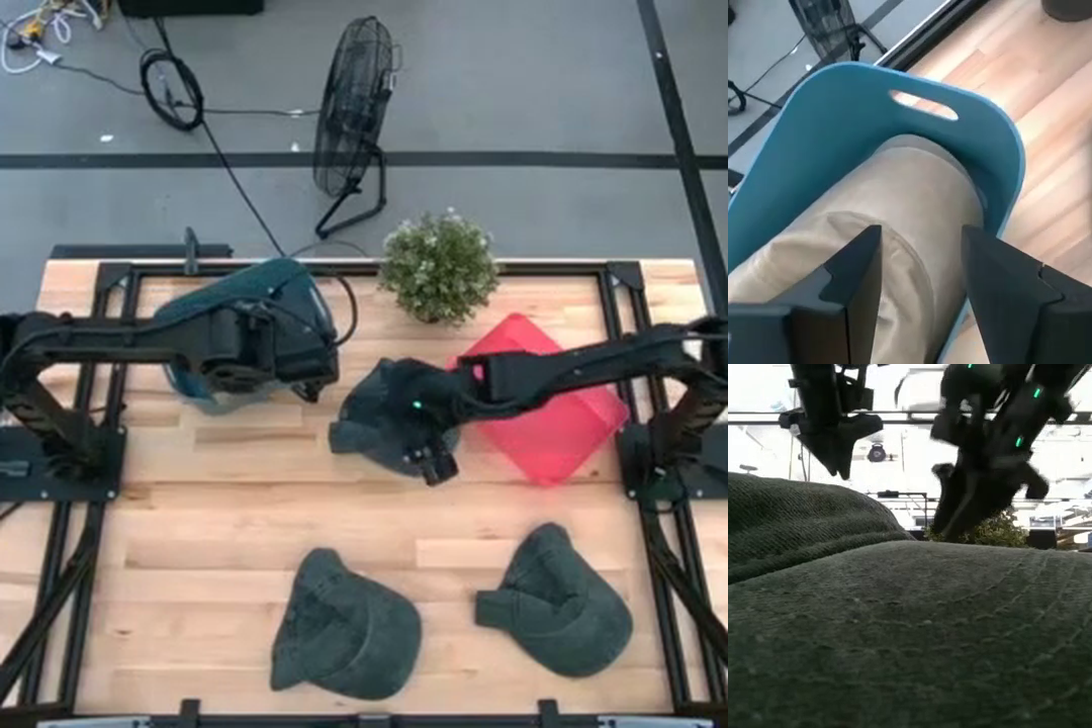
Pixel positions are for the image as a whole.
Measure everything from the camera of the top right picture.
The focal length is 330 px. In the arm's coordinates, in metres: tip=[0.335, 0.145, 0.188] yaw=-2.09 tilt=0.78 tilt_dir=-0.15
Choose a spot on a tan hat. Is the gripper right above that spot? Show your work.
Tan hat: pixel (891, 202)
Spot straight below the gripper: (982, 284)
Gap right in the picture ≈ -0.049 m
Gap up in the picture ≈ 0.050 m
Picture right, in the arm's axes = (cos(yaw), sin(yaw)) = (cos(-2.09), sin(-2.09)) = (-0.496, -0.868)
Picture up, in the arm's axes = (-sin(yaw), cos(yaw)) = (0.868, -0.496)
Move = gap right × picture right + gap up × picture up = -0.049 × (-0.496, -0.868) + 0.050 × (0.868, -0.496) = (0.068, 0.018) m
Goal = tip + move = (0.335, 0.145) + (0.068, 0.018) = (0.403, 0.163) m
Length of the move = √(0.068² + 0.018²) = 0.070 m
Lined up (within 0.02 m)? 0.070 ≥ 0.02, so no
